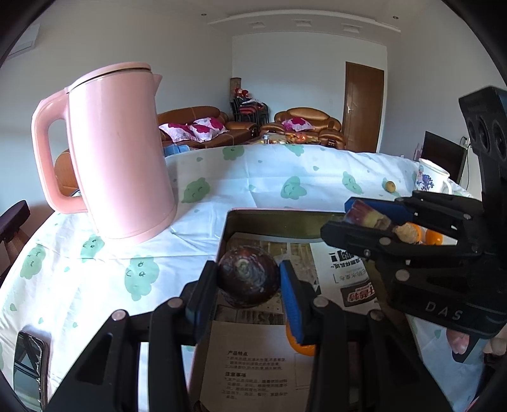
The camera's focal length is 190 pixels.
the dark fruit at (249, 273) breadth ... 36 millimetres
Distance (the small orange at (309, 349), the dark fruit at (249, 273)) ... 70 millimetres
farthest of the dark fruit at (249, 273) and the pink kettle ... The pink kettle
